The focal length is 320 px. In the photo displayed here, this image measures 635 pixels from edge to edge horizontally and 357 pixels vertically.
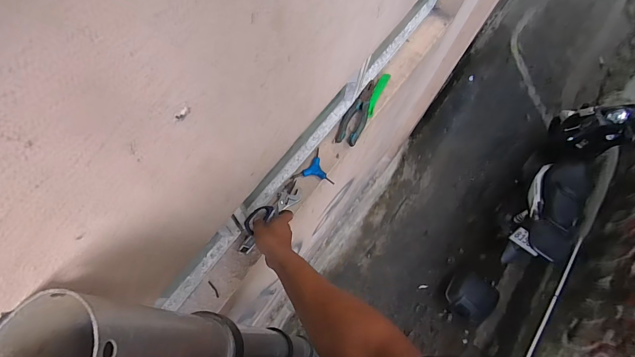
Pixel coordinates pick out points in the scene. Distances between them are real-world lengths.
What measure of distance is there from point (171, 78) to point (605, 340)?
2.929 meters

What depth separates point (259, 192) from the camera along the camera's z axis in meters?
0.723

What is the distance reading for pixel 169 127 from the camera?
0.570 ft

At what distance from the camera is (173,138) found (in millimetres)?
182

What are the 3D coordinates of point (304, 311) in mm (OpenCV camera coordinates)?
(-20, 197, 482)

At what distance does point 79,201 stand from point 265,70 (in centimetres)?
13.9

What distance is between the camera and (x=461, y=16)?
1.421m

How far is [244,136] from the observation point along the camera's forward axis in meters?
0.262

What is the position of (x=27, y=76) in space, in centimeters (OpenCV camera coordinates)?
(-9.5, -3.3, 10.0)

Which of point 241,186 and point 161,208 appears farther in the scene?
point 241,186

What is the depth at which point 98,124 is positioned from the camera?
134mm

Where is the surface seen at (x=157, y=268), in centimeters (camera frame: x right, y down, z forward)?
(-14.0, 7.8, 27.5)

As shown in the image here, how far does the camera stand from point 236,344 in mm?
306

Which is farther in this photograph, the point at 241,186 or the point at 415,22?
the point at 415,22

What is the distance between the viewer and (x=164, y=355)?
19.3 cm

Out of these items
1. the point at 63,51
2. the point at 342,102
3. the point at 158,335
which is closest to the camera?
the point at 63,51

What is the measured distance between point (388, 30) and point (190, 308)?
24.95 inches

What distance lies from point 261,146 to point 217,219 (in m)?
0.087

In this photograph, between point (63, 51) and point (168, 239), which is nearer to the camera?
point (63, 51)

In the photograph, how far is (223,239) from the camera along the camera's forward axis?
0.681m

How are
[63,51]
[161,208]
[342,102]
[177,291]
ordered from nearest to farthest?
[63,51] → [161,208] → [177,291] → [342,102]

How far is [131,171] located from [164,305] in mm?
559

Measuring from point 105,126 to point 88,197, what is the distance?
41mm
